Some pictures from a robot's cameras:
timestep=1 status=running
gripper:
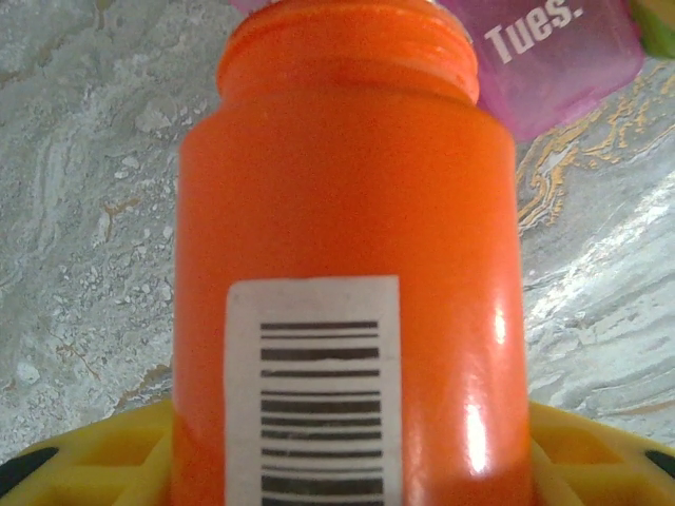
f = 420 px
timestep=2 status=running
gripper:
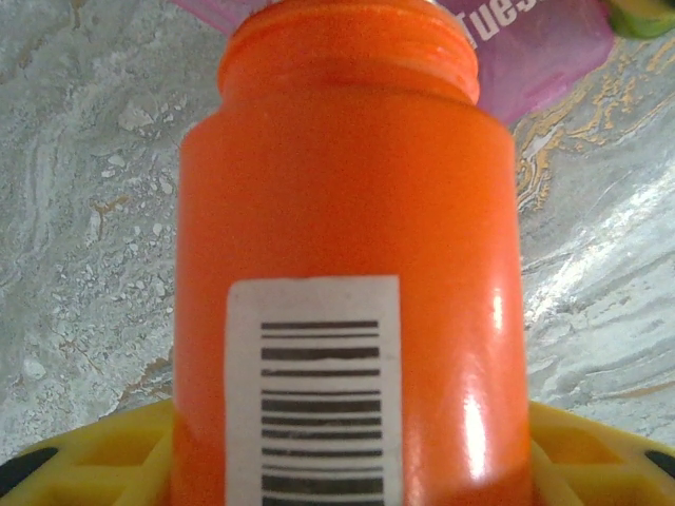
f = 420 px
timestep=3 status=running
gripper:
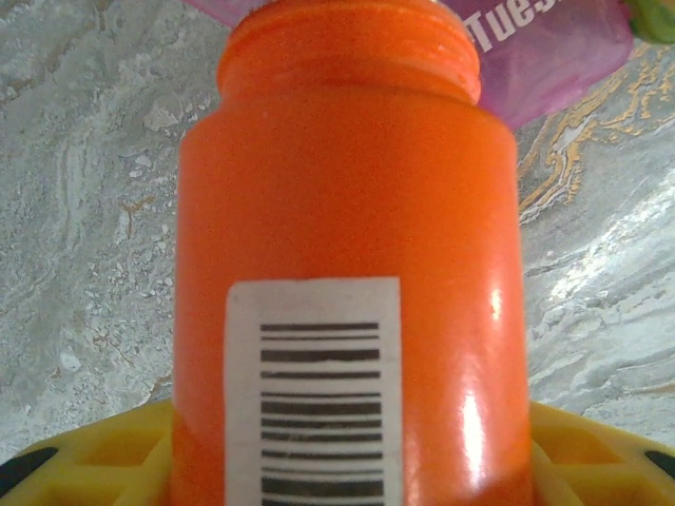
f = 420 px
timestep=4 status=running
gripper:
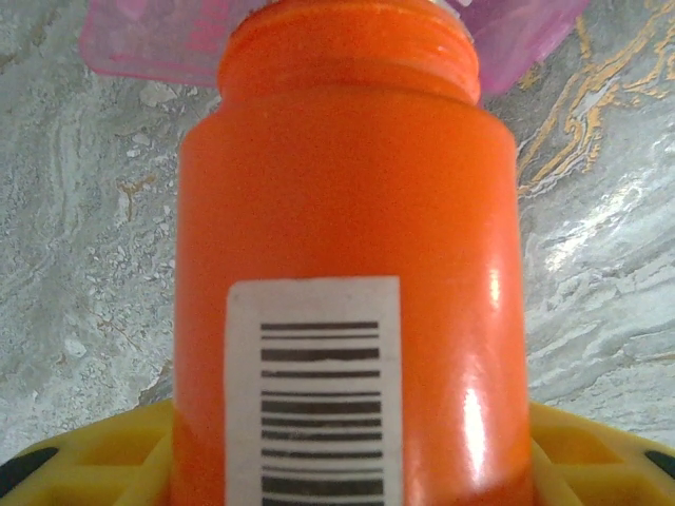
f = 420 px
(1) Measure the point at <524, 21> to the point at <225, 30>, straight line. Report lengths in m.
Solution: 0.072
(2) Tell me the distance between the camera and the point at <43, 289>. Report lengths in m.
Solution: 0.166
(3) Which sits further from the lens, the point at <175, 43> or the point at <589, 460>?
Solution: point at <175, 43>
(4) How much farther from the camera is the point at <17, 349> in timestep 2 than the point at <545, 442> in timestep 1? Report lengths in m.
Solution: 0.101
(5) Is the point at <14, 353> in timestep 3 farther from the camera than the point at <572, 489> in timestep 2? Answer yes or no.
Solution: Yes.
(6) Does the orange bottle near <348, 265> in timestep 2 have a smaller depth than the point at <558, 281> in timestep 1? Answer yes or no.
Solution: Yes.
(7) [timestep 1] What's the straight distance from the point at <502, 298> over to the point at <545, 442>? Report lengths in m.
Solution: 0.030
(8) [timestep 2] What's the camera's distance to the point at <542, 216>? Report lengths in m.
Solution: 0.113
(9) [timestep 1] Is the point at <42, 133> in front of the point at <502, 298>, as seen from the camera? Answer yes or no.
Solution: No.
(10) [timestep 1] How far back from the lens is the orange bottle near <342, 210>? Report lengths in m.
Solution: 0.056
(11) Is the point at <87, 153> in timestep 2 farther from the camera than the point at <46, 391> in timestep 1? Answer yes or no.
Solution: No.
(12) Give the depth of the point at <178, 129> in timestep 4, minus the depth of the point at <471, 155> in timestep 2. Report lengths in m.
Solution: 0.059
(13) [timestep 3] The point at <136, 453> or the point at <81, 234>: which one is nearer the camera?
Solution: point at <136, 453>
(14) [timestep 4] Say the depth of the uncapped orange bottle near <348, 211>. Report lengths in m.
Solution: 0.054
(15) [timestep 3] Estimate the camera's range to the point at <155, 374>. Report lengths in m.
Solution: 0.175
